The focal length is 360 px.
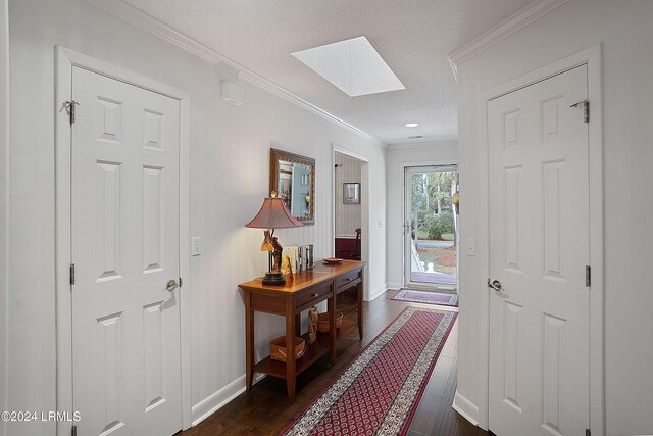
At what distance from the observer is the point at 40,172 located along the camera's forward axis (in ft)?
5.06

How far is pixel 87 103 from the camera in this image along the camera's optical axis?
1701 mm

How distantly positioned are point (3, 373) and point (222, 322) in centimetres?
172

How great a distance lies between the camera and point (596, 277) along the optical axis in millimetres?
1605

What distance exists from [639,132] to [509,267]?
0.92m

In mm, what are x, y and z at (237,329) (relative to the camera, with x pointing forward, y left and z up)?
(2682, 671, -836)

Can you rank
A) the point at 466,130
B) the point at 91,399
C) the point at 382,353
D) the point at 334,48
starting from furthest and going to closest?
1. the point at 382,353
2. the point at 334,48
3. the point at 466,130
4. the point at 91,399

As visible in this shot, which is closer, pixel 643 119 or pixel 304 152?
pixel 643 119

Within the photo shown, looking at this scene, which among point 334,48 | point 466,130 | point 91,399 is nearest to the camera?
point 91,399

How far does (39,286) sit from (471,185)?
2.41 m

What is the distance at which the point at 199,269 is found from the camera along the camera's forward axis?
235cm

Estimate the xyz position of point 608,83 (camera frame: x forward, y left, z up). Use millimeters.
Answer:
(1547, -1223, 584)

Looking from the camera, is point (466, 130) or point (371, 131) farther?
point (371, 131)

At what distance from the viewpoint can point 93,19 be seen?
5.75 ft

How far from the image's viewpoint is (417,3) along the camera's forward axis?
1841mm

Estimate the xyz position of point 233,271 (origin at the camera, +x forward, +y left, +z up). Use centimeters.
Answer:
(266, 70, -40)

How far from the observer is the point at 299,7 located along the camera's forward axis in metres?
1.87

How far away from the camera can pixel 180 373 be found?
2.20 meters

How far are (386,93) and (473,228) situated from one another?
162 cm

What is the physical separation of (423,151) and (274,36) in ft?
13.8

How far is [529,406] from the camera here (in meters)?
1.95

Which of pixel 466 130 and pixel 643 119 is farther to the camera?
pixel 466 130

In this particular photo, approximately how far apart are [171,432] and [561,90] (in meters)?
2.86
